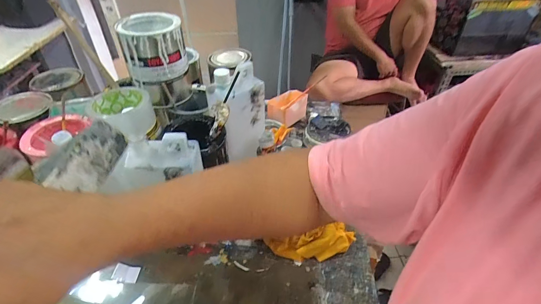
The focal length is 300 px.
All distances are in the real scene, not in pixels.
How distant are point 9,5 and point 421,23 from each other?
6.772 feet

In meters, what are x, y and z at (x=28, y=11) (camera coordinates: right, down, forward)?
(-1.200, -0.700, 1.499)

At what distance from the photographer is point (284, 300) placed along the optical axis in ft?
1.527

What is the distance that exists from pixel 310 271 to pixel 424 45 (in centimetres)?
165.2

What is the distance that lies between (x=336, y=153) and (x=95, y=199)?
0.710 feet

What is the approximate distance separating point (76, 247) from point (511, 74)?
0.309 metres

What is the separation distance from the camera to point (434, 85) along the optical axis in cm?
181.4

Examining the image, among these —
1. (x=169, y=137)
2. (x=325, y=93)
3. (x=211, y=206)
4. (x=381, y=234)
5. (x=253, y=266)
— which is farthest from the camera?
(x=325, y=93)

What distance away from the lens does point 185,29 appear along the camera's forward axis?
6.649 ft

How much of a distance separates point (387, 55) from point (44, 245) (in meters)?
1.764

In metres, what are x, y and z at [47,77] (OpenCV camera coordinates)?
(-0.504, -0.168, 0.682)

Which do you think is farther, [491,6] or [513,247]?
[491,6]

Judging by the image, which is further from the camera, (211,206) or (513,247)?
(211,206)

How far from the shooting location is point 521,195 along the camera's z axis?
19.3cm

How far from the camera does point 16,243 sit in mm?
172

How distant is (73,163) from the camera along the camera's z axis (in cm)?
25.8

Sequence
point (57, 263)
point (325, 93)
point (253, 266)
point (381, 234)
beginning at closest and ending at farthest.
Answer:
point (57, 263)
point (381, 234)
point (253, 266)
point (325, 93)

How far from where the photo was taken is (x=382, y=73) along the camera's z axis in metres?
1.678

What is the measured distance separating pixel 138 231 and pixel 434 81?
1987mm

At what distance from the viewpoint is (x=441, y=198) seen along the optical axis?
0.242 metres

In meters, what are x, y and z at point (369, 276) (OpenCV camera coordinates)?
(0.161, 0.202, 0.490)

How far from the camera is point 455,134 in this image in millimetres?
225

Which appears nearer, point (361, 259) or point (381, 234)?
point (381, 234)
